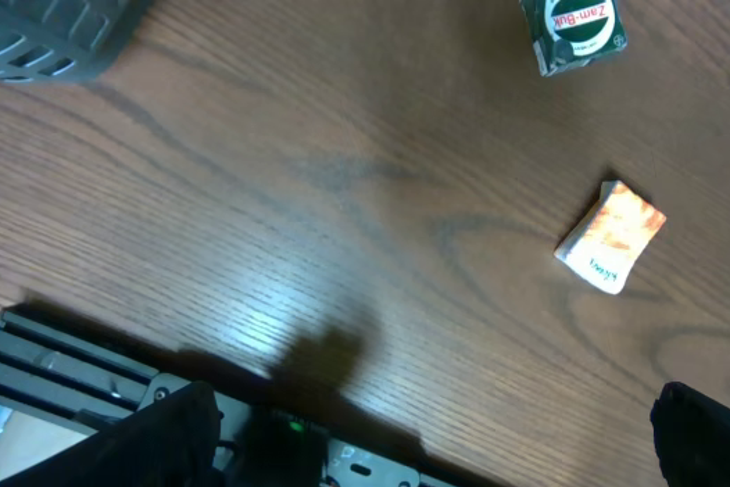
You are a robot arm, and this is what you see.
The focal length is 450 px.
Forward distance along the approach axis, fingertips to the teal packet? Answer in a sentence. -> In the pointing direction, the distance still to close between the jaws and the teal packet is 288 millimetres.
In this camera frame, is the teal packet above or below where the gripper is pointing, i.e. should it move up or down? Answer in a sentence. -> In the camera picture, the jaws need to travel toward the teal packet by going up.
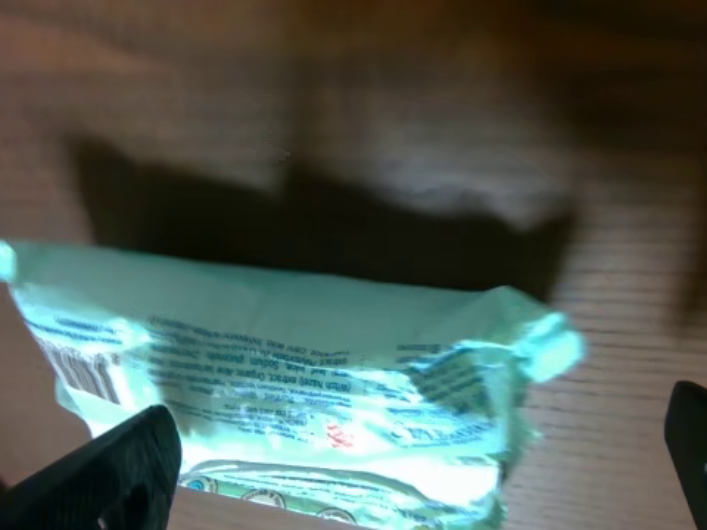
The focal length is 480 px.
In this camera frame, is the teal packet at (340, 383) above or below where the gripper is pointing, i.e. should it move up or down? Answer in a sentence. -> In the camera picture, the jaws need to travel toward the teal packet by going up.
